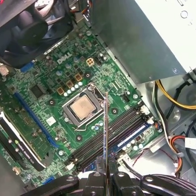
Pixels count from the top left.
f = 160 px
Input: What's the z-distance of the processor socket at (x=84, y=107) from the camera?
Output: 10.5 inches.
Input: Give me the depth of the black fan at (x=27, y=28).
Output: 6.1 inches.
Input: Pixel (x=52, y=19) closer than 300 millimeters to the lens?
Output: Yes.
